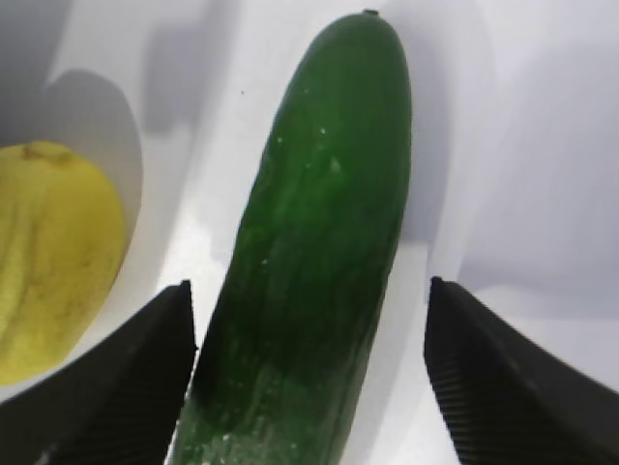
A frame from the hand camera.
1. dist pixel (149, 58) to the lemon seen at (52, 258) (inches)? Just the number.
2.6
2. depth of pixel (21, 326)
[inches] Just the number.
4.7
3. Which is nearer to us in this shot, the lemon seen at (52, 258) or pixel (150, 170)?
lemon seen at (52, 258)
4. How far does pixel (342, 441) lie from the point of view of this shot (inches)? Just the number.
4.6
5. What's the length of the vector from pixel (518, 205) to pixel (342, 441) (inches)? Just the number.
3.0
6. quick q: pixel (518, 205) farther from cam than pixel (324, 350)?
Yes
